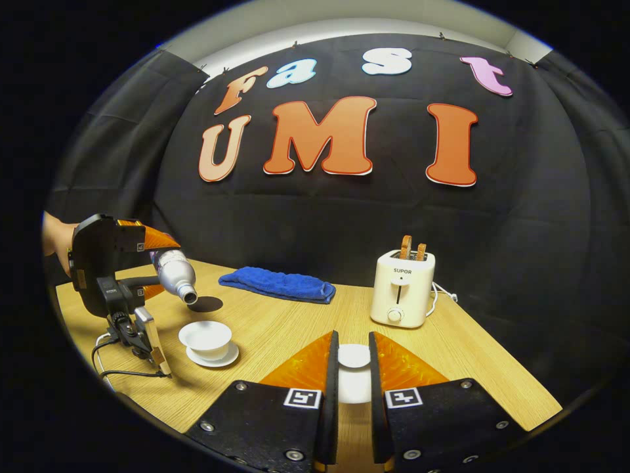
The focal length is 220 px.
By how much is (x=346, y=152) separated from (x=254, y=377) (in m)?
0.62

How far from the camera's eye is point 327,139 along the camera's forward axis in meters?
0.57

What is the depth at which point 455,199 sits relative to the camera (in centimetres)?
45.9

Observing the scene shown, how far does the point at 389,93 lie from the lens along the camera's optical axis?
47.2 centimetres

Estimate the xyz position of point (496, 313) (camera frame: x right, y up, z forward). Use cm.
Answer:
(55.5, -27.9, 42.9)

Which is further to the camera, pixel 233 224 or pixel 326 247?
pixel 233 224

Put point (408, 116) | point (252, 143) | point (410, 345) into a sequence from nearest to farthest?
point (410, 345) → point (408, 116) → point (252, 143)

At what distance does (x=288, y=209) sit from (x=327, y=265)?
23.4 cm

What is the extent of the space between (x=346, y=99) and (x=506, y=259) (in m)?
0.74

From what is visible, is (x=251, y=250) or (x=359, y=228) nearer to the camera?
(x=359, y=228)

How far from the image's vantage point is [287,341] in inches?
13.25

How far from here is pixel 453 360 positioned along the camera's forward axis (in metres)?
0.23

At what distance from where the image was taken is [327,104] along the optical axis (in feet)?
1.84

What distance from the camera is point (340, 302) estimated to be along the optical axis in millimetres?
536

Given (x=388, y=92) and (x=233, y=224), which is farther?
(x=233, y=224)

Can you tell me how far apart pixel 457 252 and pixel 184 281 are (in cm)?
63.6

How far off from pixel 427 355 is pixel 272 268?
585 millimetres

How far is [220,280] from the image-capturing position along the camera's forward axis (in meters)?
0.61

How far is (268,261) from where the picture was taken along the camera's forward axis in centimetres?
73.0

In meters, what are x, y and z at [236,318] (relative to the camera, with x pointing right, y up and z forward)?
(-0.180, -0.200, 0.408)

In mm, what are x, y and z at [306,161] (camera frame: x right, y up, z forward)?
(-32, 263, 615)

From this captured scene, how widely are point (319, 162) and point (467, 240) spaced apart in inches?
19.88

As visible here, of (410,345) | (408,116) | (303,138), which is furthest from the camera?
(303,138)
